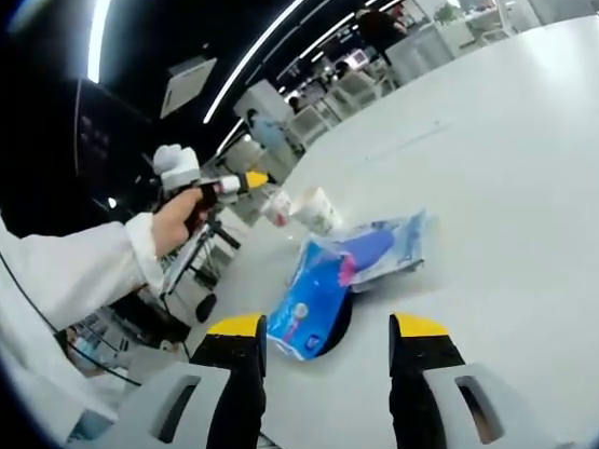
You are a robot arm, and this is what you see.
What is the direct line distance between the spot at pixel (267,204) and the spot at pixel (383,371)?
[1] 19.2 cm
[2] 58.7 cm
[3] 33.6 cm
Answer: 3
Roughly how much farther back than the spot at pixel (267,204) is the spot at pixel (235,63)?
[1] 592.6 cm
[2] 1112.4 cm
[3] 168.2 cm
[4] 315.7 cm
Answer: 4
Looking at this photo, what's the depth of the spot at pixel (329,336)?
[1] 31.7 cm
[2] 44.5 cm
[3] 22.6 cm
Answer: 3
Are the camera and the spot at pixel (383,371) separated by more than 40 cm?
[1] Yes
[2] No
Answer: 2
For this image, determine the depth of the spot at pixel (359,208).
[1] 40.9 cm
[2] 61.5 cm
[3] 92.6 cm
Answer: 1
Find the depth of the spot at pixel (290,80).
[1] 323.6 cm
[2] 173.4 cm
Answer: 1
